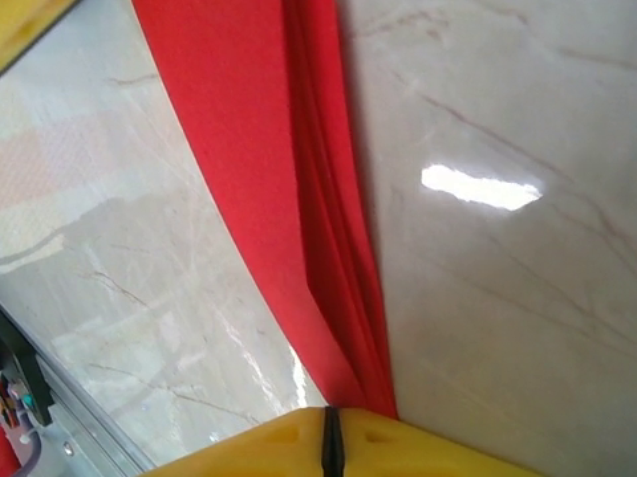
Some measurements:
How far off is point x=78, y=306 from whoever took this picture?
0.198 metres
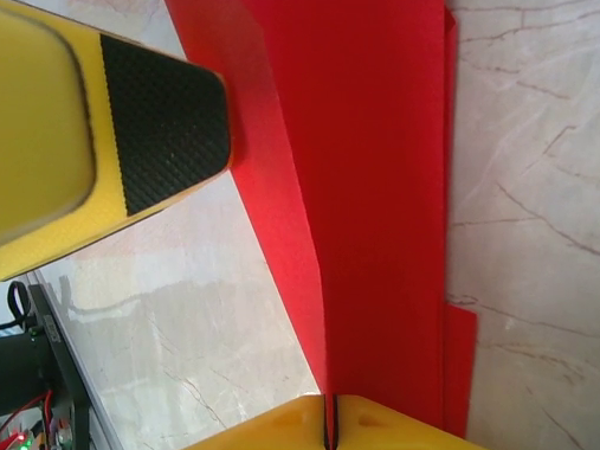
How far off is point x=98, y=402 from whoever took this picture?
0.299 metres
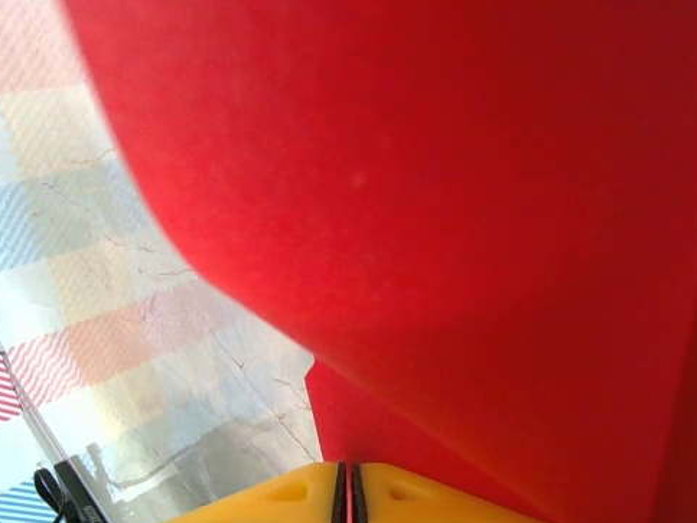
How far off is point x=142, y=296 from whoever took this picture?
0.161 metres
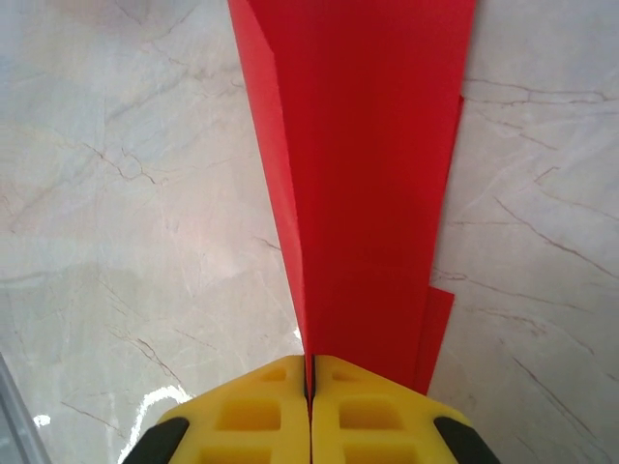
How far off is point x=105, y=27 from whoever took this picture?
0.204 metres
